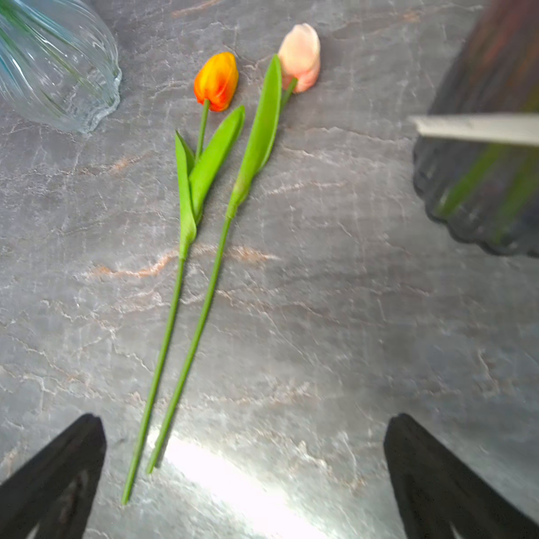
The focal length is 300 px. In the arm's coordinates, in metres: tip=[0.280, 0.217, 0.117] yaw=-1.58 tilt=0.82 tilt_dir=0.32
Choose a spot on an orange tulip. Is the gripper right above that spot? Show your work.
Orange tulip: pixel (217, 79)
Going straight down, the gripper lands at: (299, 398)
Error right in the picture ≈ -0.050 m
Error up in the picture ≈ 0.226 m
Picture right, in the arm's axes = (cos(yaw), sin(yaw)) = (cos(-1.58), sin(-1.58)) = (-0.009, -1.000)
Picture up, in the arm's axes = (-sin(yaw), cos(yaw)) = (1.000, -0.009)
Move = error right * picture right + error up * picture up = -0.050 * (-0.009, -1.000) + 0.226 * (1.000, -0.009) = (0.226, 0.048) m
Goal = tip + move = (0.280, 0.217) + (0.226, 0.048) = (0.506, 0.265) m
Distance to move = sqrt(0.226^2 + 0.048^2) = 0.231 m
Lined up (within 0.02 m)? 0.231 >= 0.02, so no
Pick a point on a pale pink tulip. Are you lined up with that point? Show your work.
Pale pink tulip: pixel (300, 46)
Going straight down, the gripper lands at: (299, 398)
Error right in the picture ≈ 0.018 m
Error up in the picture ≈ 0.229 m
Picture right, in the arm's axes = (cos(yaw), sin(yaw)) = (cos(-1.58), sin(-1.58)) = (-0.009, -1.000)
Picture up, in the arm's axes = (-sin(yaw), cos(yaw)) = (1.000, -0.009)
Move = error right * picture right + error up * picture up = 0.018 * (-0.009, -1.000) + 0.229 * (1.000, -0.009) = (0.229, -0.020) m
Goal = tip + move = (0.280, 0.217) + (0.229, -0.020) = (0.509, 0.197) m
Distance to move = sqrt(0.229^2 + (-0.020)^2) = 0.230 m
Lined up (within 0.02 m)? 0.230 >= 0.02, so no
